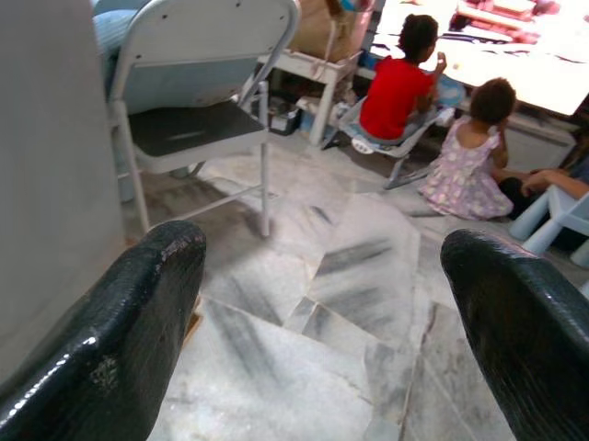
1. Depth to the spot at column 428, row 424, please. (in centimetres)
88.5 centimetres
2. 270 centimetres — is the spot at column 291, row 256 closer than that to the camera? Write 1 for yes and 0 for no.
1
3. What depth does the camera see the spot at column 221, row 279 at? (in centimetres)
107.7 centimetres
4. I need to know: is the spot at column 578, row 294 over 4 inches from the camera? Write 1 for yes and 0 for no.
0
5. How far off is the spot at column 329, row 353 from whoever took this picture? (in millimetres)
973 millimetres
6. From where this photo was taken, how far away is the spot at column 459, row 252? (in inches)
3.7 inches
